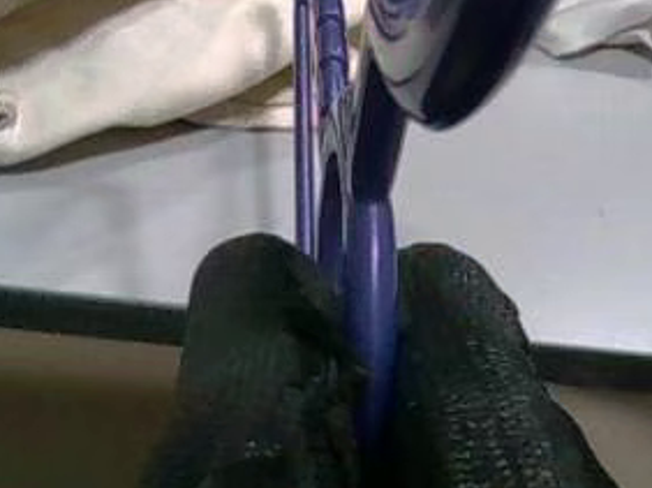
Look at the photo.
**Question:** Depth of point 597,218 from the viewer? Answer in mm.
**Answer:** Estimated at 315 mm.

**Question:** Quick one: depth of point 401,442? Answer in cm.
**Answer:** Estimated at 6.8 cm.

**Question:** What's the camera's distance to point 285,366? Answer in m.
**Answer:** Maybe 0.068 m.

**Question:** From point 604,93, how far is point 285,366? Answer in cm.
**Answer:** approx 33.9 cm

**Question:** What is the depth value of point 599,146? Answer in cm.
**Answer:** I'd say 34.8 cm.

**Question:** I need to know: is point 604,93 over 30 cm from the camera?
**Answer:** Yes

